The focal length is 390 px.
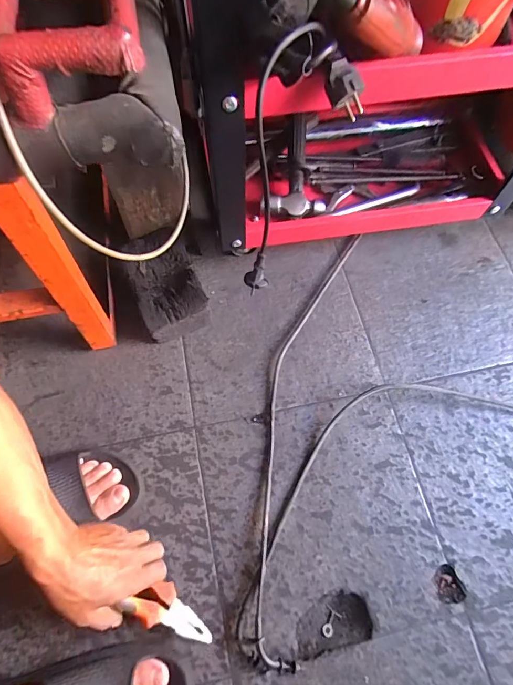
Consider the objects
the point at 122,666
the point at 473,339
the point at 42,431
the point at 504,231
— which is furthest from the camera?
the point at 504,231

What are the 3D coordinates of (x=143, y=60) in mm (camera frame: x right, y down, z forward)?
(-82, -204, 283)

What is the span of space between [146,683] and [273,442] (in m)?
0.310

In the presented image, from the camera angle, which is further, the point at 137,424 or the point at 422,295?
the point at 422,295

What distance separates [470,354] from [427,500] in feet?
0.809

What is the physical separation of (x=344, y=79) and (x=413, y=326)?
1.318 ft

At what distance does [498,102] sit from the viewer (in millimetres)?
779

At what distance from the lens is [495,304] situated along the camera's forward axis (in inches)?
26.49

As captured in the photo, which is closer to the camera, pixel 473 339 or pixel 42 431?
pixel 42 431

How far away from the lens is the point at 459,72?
0.429 m

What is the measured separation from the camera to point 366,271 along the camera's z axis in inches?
27.51

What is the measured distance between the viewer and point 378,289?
68.5 centimetres

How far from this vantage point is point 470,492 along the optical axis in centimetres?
55.0

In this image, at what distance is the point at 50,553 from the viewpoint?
0.370 metres

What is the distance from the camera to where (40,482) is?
0.370 metres

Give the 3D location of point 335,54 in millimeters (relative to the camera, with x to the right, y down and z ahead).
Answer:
(77, -279, 379)

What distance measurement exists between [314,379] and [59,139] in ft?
1.480

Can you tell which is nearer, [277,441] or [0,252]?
[277,441]

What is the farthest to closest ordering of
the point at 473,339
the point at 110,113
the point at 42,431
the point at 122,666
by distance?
the point at 473,339 → the point at 42,431 → the point at 122,666 → the point at 110,113

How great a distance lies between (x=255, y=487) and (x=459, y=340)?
1.338 feet

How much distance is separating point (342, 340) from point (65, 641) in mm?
547

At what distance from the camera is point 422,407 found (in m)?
0.600

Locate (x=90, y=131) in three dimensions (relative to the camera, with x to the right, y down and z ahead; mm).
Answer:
(-130, -164, 305)
